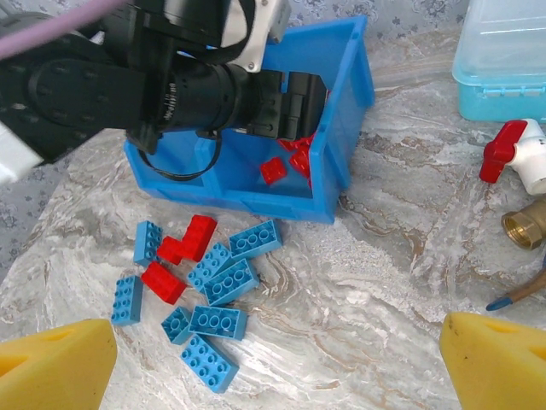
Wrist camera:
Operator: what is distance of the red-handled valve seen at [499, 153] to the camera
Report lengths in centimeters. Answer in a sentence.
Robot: From the lens, the red-handled valve seen at [499, 153] is about 32.8 centimeters away.
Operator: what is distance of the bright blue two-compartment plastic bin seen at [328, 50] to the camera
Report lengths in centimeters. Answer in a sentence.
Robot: From the lens, the bright blue two-compartment plastic bin seen at [328, 50] is about 43.0 centimeters away.
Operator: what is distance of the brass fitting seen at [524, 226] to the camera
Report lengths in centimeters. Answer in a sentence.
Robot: From the lens, the brass fitting seen at [524, 226] is about 29.6 centimeters away.
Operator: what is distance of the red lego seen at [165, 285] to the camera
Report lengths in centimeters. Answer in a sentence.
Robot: From the lens, the red lego seen at [165, 285] is about 44.2 centimeters away.
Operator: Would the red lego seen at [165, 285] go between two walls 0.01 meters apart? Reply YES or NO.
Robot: NO
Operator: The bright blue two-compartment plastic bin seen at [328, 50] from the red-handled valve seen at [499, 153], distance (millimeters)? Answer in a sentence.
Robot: Measured point to point, the bright blue two-compartment plastic bin seen at [328, 50] and the red-handled valve seen at [499, 153] are 237 millimeters apart.
